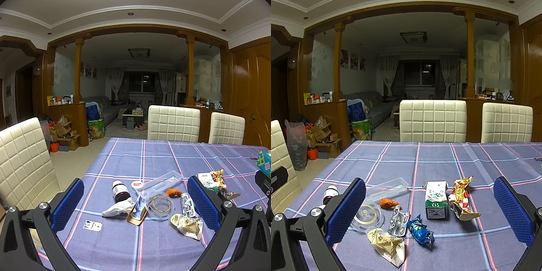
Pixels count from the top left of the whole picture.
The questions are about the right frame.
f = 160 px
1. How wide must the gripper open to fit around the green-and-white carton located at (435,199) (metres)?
That'd be about 0.050 m.
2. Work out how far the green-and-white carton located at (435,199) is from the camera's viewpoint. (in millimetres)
It's about 340 mm away.
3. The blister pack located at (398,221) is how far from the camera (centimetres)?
30.6 cm or so.
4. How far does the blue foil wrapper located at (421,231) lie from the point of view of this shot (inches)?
It's roughly 10.0 in from the lens.
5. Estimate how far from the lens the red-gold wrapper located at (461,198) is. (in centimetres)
I'd say 34.8 cm.
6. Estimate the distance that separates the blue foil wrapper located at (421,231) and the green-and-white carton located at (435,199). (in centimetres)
9.7 cm or so.
